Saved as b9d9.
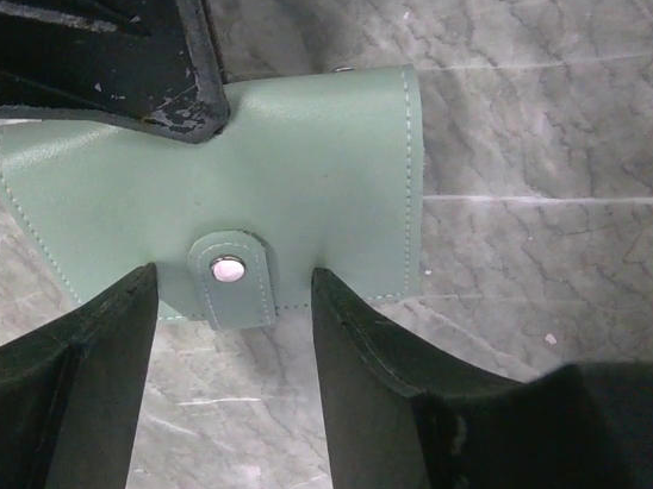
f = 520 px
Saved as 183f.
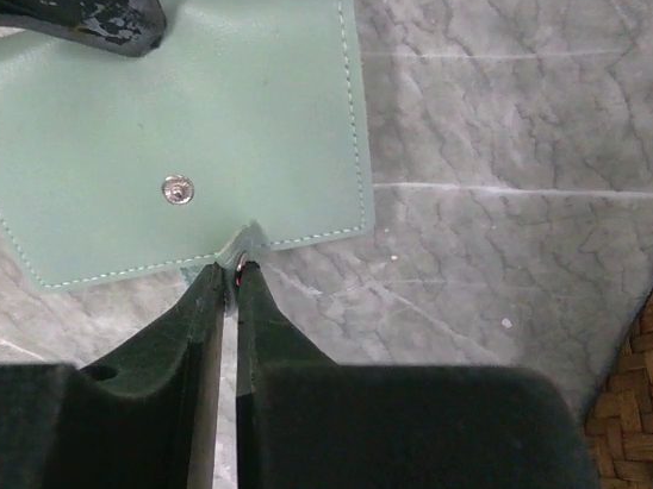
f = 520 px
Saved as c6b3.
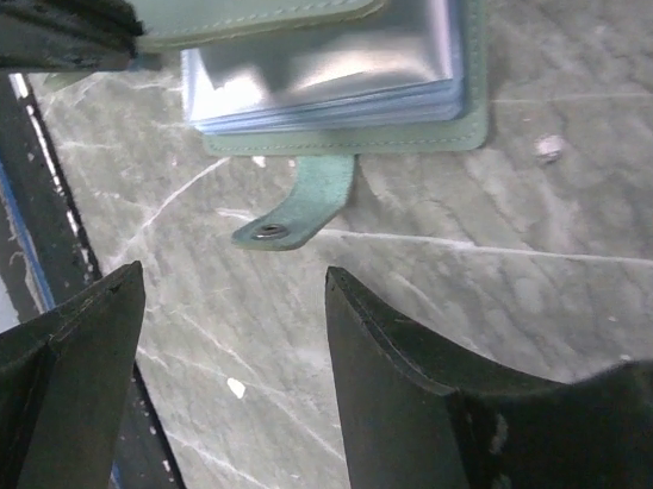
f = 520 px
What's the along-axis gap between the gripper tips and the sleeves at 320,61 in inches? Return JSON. {"estimate_in": 1.6}
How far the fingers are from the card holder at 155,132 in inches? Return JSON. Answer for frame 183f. {"estimate_in": 1.8}
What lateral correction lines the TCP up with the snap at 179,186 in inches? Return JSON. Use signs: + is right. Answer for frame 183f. {"right_in": -0.6}
